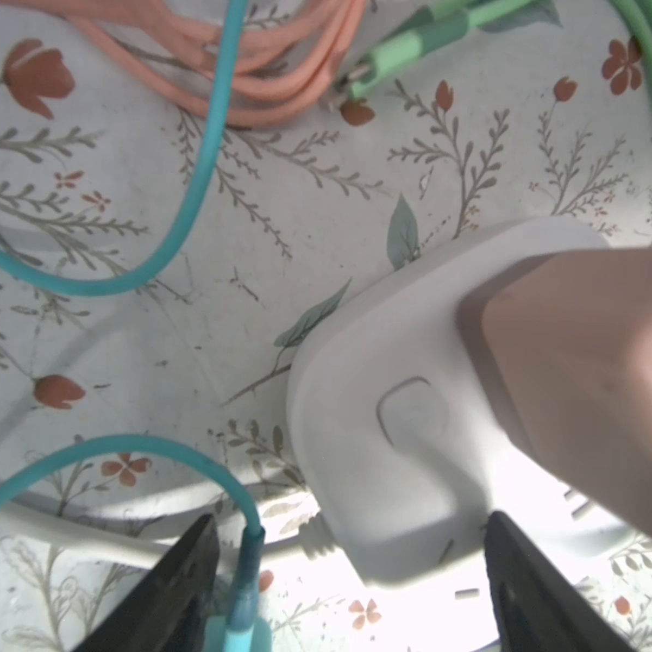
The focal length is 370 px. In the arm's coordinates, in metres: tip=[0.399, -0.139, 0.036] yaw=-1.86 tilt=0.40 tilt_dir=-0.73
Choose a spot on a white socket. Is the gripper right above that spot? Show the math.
White socket: pixel (390, 349)
Where the gripper would land: (345, 537)
Offset right in the image ~ 0.009 m
Offset up in the image ~ 0.046 m
Image right, in the arm's axes = (cos(yaw), sin(yaw)) = (cos(-1.86), sin(-1.86)) = (-0.285, -0.958)
Image up, in the arm's axes = (-sin(yaw), cos(yaw)) = (0.958, -0.285)
Move = offset right * image right + offset up * image up = 0.009 * (-0.285, -0.958) + 0.046 * (0.958, -0.285) = (0.042, -0.022) m
Target = tip + move = (0.399, -0.139) + (0.042, -0.022) = (0.441, -0.161) m
Length of the move = sqrt(0.042**2 + (-0.022)**2) = 0.047 m
Lined up (within 0.02 m)? 0.047 >= 0.02, so no
